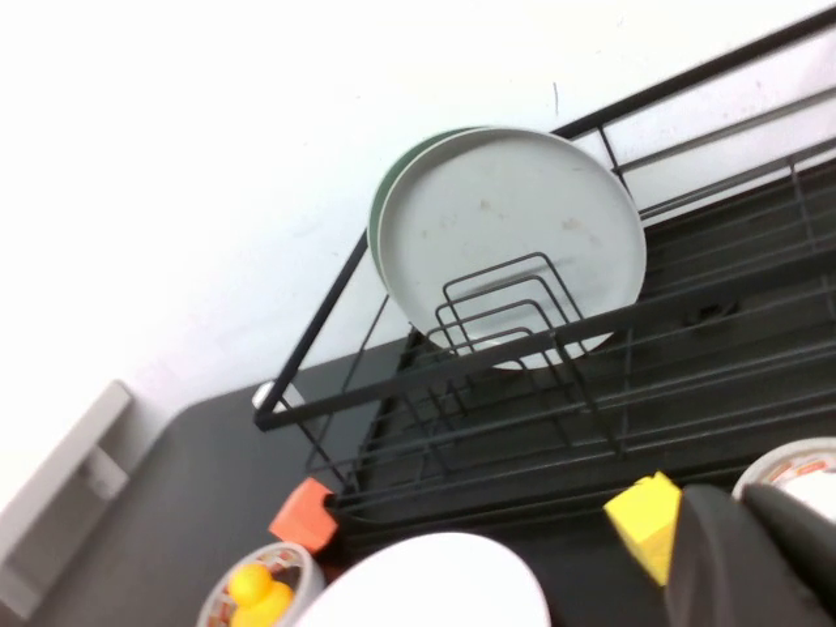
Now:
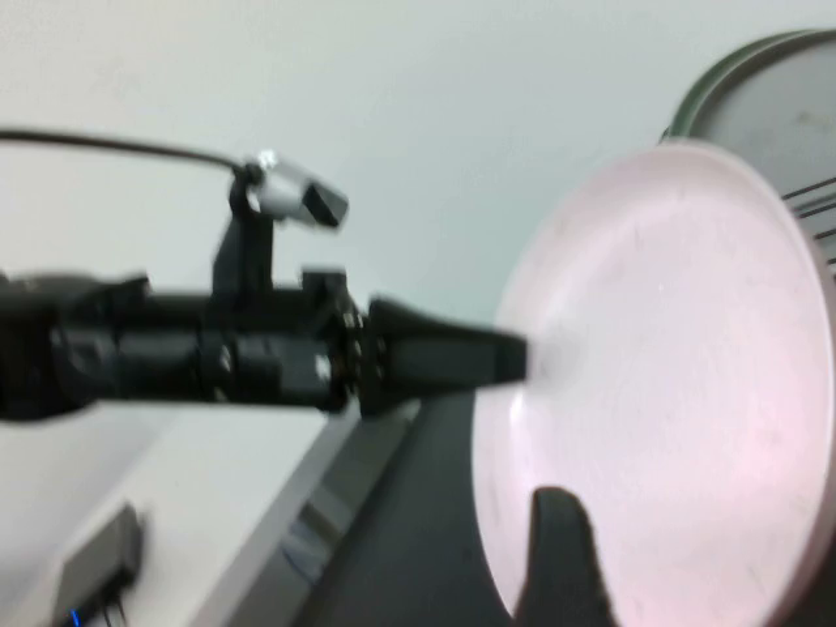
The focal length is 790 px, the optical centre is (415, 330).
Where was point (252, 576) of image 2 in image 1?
out of view
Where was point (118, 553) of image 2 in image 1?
out of view
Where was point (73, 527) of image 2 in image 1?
out of view
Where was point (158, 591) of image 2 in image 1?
out of view
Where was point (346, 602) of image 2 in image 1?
out of view
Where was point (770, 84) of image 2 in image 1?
[451, 176]
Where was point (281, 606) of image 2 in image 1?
out of view
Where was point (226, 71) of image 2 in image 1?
out of view
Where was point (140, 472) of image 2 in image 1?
out of view
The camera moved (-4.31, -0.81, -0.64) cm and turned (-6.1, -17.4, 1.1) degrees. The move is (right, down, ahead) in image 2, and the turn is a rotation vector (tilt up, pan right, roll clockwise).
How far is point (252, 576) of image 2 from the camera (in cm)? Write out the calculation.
In image 1: out of view, so can't triangulate
Estimated depth ~ 84.9 cm
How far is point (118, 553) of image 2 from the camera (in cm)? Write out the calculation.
In image 1: out of view, so can't triangulate
Estimated depth ~ 100.7 cm
